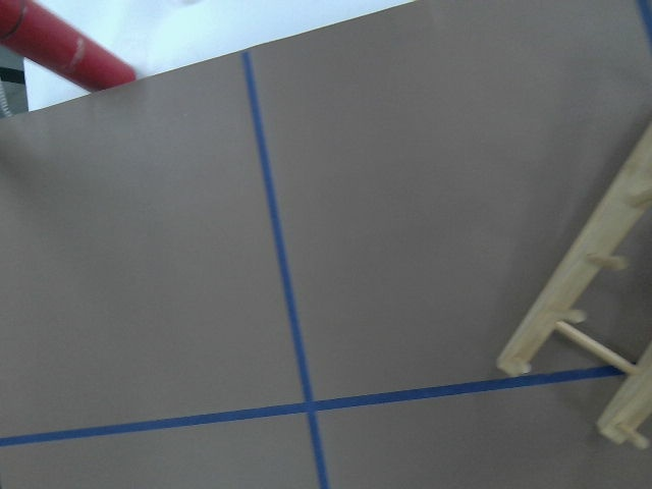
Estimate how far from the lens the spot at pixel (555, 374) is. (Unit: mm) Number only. 443
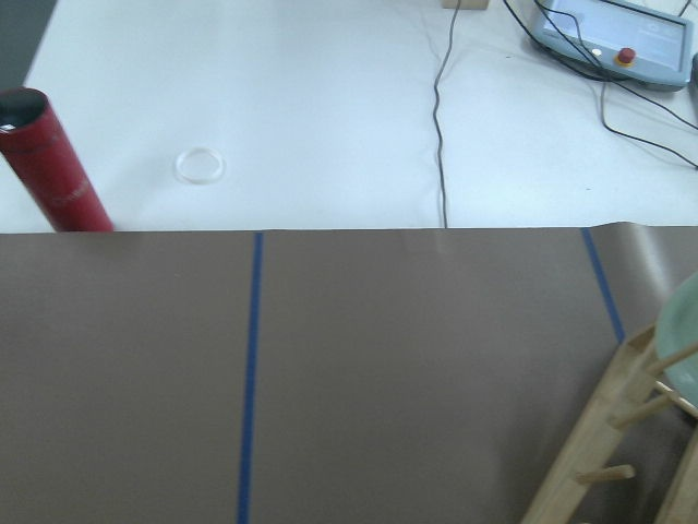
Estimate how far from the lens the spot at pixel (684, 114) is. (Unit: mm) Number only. 921
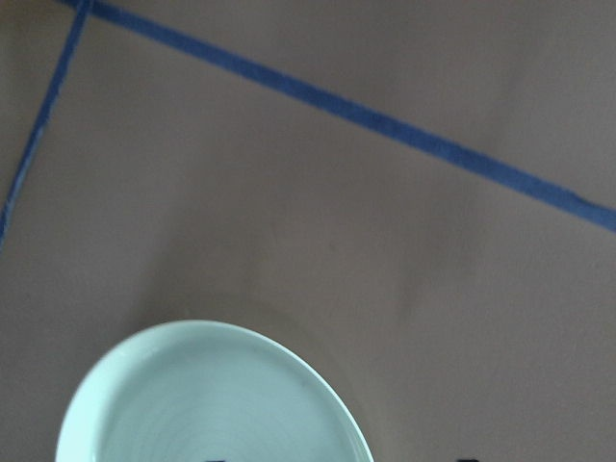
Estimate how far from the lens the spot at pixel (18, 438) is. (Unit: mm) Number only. 289
